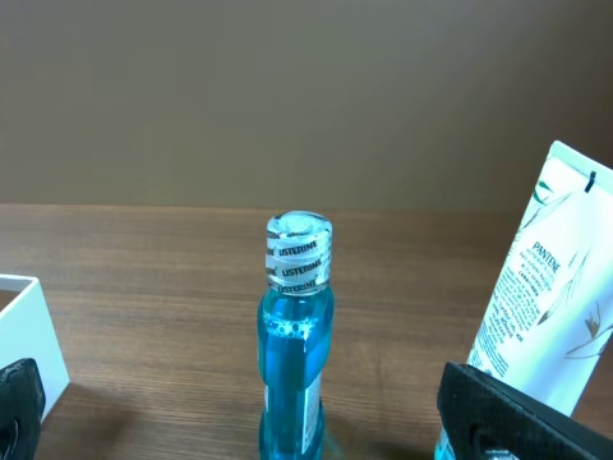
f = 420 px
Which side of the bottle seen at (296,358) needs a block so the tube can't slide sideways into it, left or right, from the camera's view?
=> right
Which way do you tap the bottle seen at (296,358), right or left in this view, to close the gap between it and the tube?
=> right
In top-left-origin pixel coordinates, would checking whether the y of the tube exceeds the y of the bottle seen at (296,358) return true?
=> no
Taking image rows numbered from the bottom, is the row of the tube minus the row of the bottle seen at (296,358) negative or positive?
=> positive
